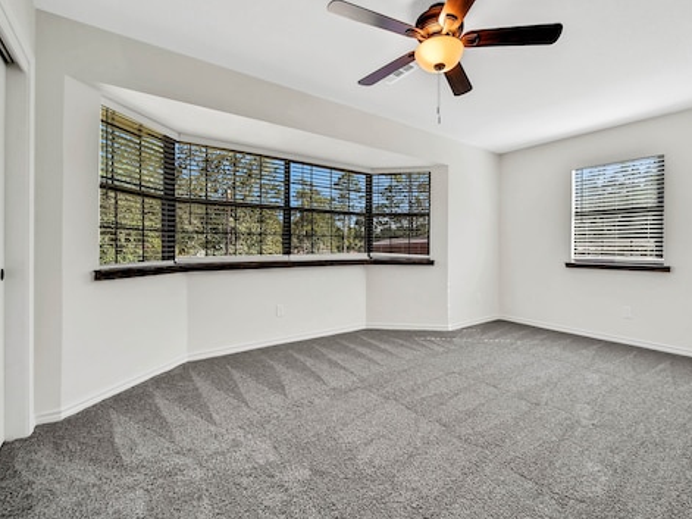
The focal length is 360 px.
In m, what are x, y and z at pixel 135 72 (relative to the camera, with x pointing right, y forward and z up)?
(-1.46, 2.71, 1.32)

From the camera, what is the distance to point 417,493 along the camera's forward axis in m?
1.60

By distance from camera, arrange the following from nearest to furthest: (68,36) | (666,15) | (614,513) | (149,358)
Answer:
(614,513) → (666,15) → (68,36) → (149,358)

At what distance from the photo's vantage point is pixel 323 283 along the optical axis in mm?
4343

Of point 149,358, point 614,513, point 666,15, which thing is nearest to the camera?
point 614,513

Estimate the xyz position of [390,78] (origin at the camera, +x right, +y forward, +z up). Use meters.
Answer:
(0.33, 2.57, 1.30)

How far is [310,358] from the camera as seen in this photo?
11.6 feet

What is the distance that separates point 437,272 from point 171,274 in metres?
2.92

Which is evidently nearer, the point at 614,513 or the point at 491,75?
the point at 614,513

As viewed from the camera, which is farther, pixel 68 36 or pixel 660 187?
pixel 660 187

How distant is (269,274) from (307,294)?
0.51m

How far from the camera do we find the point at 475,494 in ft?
5.13

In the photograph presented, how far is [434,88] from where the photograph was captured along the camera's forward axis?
3.13 m

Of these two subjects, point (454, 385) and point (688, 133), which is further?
point (688, 133)

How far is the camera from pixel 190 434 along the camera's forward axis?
2.22m

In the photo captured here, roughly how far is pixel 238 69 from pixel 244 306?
2.18m

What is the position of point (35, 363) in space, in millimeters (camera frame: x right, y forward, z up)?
(-1852, 2422, -629)

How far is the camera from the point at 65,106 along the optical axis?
2.47 metres

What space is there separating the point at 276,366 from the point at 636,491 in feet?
8.59

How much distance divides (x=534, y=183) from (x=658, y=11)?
285 centimetres

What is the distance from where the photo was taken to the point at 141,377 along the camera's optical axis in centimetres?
306

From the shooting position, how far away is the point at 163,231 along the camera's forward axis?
11.1 feet

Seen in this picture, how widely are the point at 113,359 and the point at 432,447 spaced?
7.67ft
